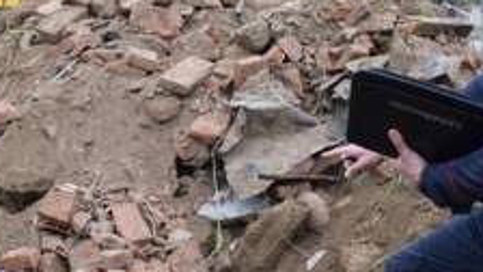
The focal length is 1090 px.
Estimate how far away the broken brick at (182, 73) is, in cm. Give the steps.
Opposite edges: (166, 91), (204, 58)
Actual size ≈ 34.0 cm
Size in pixels = √((204 - 166)² + (91 - 58)²) = 50 px
Depth = focal length · actual size / size in pixels = 1090 · 34.0 / 50 = 741.2 cm
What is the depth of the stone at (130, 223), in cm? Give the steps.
Opposite edges: (118, 202), (140, 243)
Actual size ≈ 26.8 cm
Size in pixels = √((140 - 118)² + (243 - 202)²) = 47 px
Depth = focal length · actual size / size in pixels = 1090 · 26.8 / 47 = 621.5 cm
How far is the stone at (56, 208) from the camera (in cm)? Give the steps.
Opposite edges: (59, 185), (59, 232)
Actual size ≈ 27.1 cm
Size in pixels = 232 - 185 = 47 px
Depth = focal length · actual size / size in pixels = 1090 · 27.1 / 47 = 628.5 cm
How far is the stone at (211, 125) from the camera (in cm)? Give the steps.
Opposite edges: (188, 127), (228, 127)
Actual size ≈ 25.0 cm
Size in pixels = 228 - 188 = 40 px
Depth = focal length · actual size / size in pixels = 1090 · 25.0 / 40 = 681.2 cm
